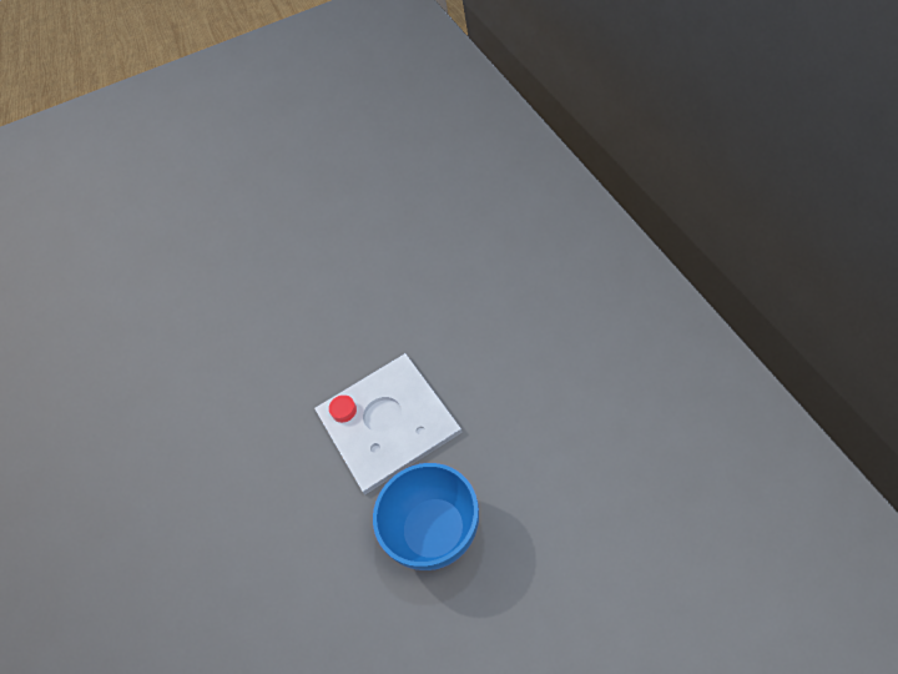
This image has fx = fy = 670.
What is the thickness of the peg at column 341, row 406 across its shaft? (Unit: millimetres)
Around 31 mm.

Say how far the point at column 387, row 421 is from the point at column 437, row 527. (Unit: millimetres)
Around 145 mm.

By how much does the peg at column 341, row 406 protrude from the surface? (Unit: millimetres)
Around 11 mm.

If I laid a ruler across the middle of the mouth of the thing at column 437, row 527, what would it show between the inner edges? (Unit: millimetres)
Around 95 mm.

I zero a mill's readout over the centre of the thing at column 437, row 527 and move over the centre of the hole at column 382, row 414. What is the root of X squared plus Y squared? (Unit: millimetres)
Around 150 mm.

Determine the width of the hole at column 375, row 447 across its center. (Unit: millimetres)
Around 12 mm.

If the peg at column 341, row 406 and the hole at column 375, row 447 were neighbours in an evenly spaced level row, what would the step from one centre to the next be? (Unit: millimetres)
Around 65 mm.

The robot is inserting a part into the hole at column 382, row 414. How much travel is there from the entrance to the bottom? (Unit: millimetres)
Around 7 mm.

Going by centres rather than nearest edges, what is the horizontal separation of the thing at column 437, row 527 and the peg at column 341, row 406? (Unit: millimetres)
Around 181 mm.

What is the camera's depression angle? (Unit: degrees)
Around 52 deg.

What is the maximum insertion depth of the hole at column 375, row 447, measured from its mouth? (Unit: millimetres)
Around 5 mm.

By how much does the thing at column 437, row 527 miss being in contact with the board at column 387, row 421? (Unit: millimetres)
Around 35 mm.

